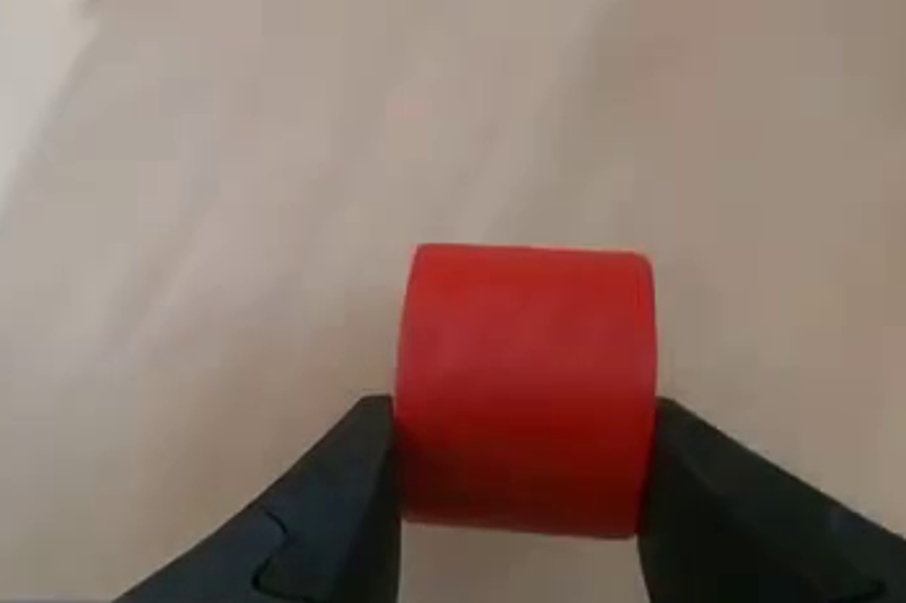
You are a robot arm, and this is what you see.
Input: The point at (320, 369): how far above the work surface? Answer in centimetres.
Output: Its height is 0.0 centimetres.
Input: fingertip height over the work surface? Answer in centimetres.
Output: The tips are 3.0 centimetres up.
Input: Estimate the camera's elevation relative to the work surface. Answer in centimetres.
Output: The camera is at 13.6 centimetres.
